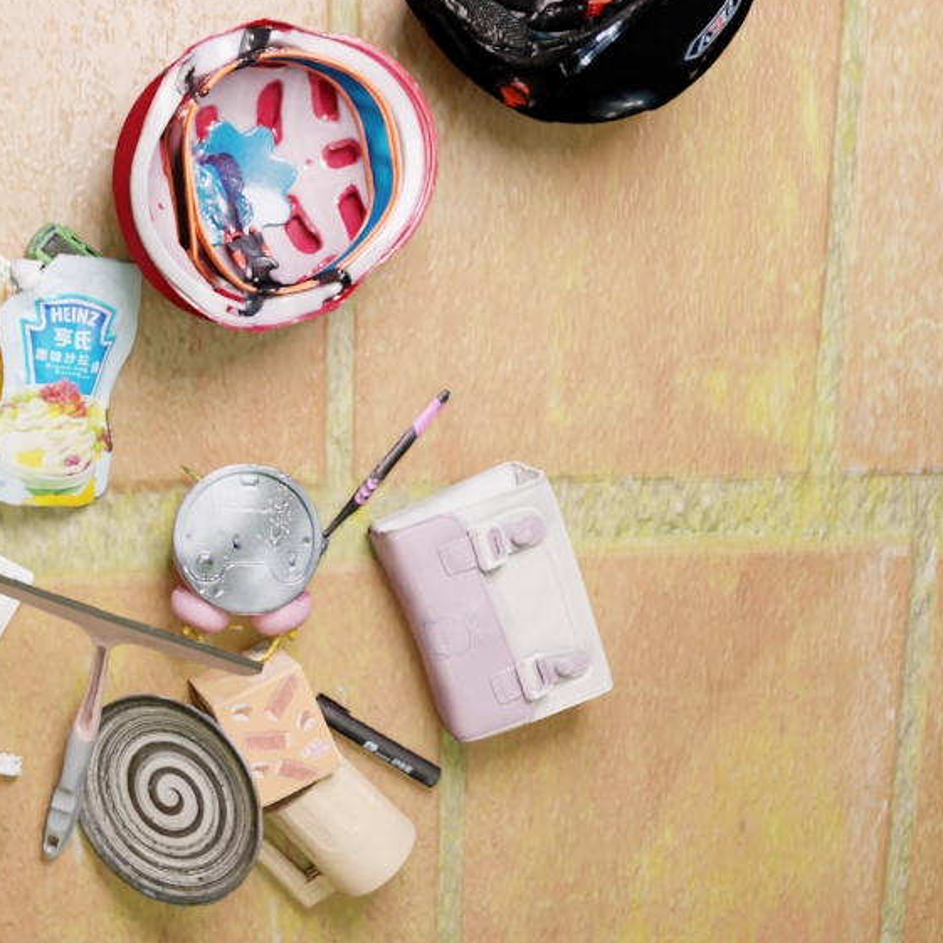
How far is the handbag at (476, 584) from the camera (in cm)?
126.3
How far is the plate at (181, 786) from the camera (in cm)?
122.2
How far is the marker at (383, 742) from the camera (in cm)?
130.1
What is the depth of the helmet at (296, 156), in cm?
113.0
